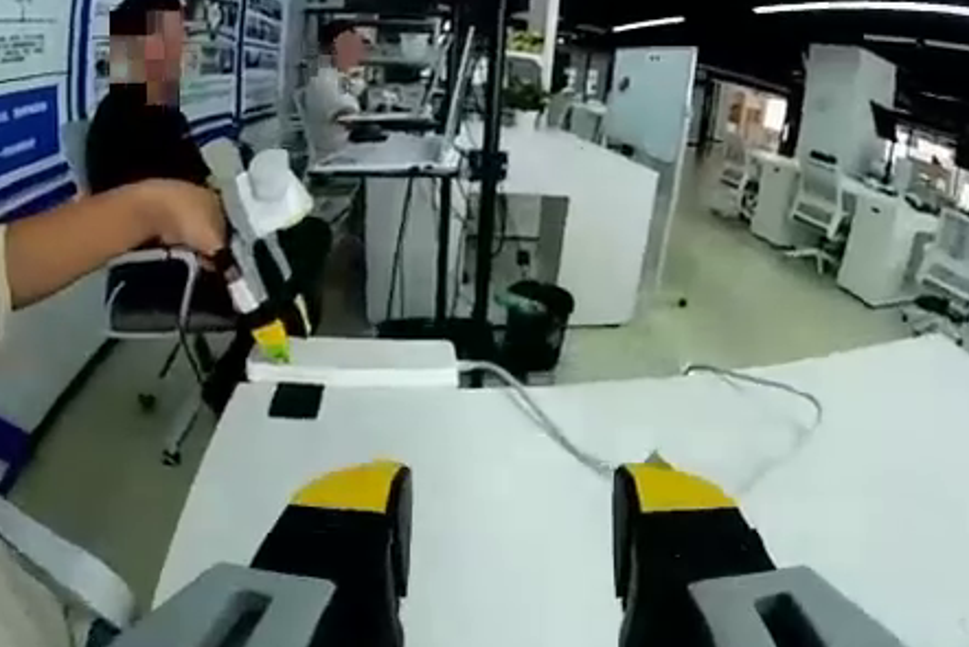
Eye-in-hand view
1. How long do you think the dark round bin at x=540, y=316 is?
34.0 cm
